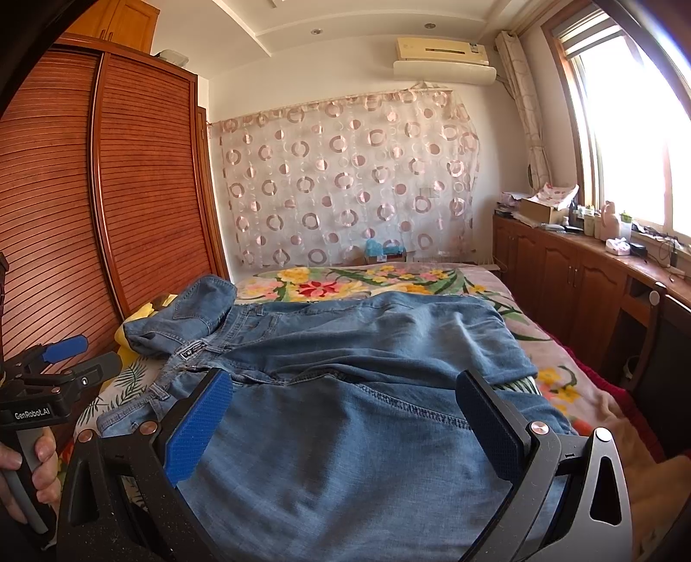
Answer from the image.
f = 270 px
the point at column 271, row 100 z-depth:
6.1ft
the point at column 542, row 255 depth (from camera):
4.6ft
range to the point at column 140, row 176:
2.7ft
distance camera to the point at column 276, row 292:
4.0ft
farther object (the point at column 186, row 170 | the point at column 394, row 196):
the point at column 394, row 196
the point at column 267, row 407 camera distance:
0.8ft
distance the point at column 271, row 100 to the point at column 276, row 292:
6.1ft
